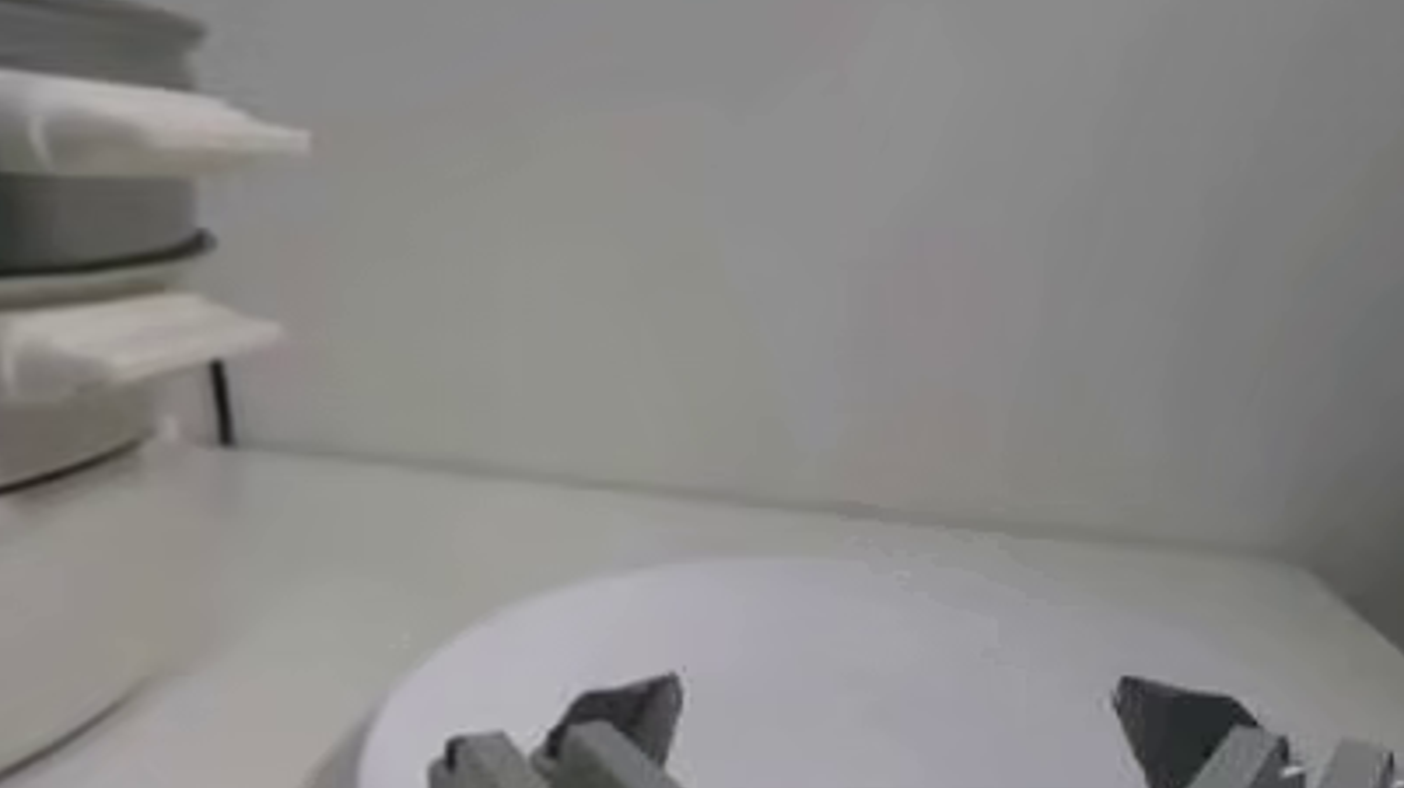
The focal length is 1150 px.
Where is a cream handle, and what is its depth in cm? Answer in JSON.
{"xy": [54, 127], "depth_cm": 28.0}
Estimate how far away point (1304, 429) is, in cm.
65.9
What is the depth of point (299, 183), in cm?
62.8
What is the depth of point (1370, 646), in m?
0.564
